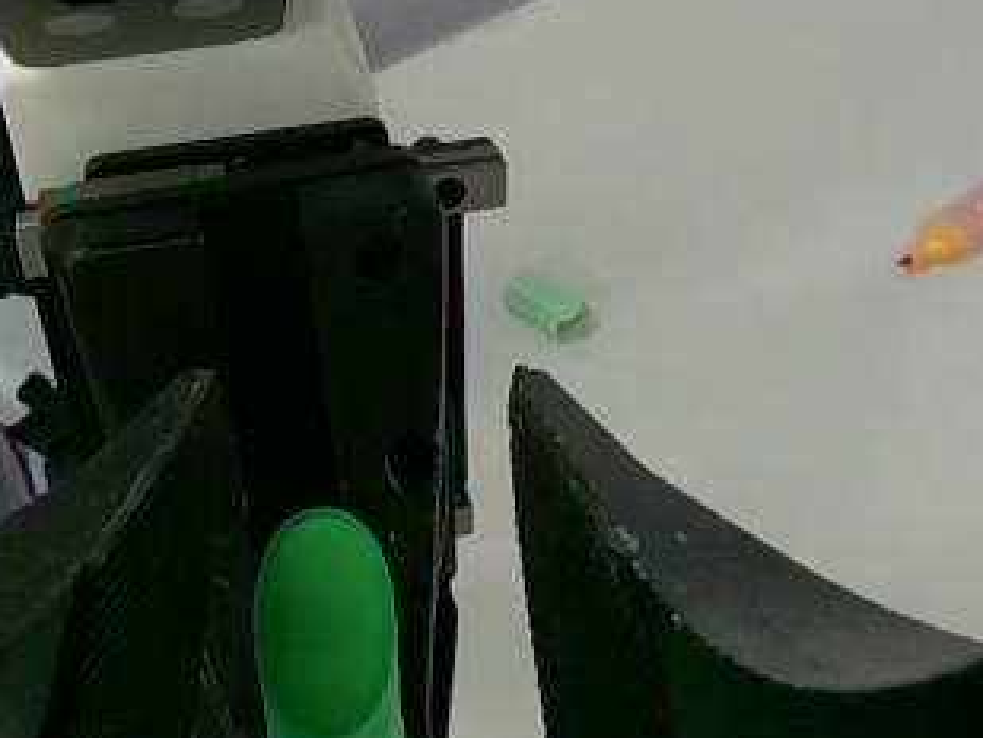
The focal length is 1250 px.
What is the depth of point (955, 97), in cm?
64.1
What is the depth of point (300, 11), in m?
0.189
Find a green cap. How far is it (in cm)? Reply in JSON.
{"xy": [322, 590], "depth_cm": 14.5}
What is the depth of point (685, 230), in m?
0.636
